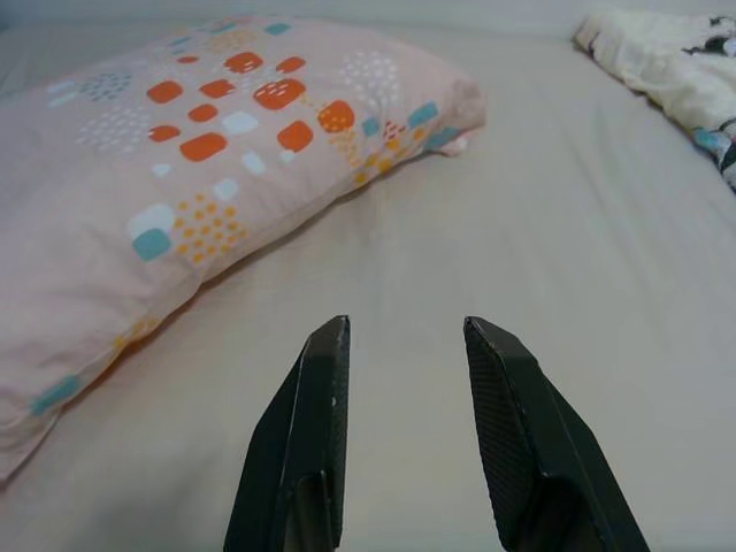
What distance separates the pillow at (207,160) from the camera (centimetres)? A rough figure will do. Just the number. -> 38
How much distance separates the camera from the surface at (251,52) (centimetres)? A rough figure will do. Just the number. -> 46
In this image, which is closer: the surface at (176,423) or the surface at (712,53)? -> surface at (176,423)
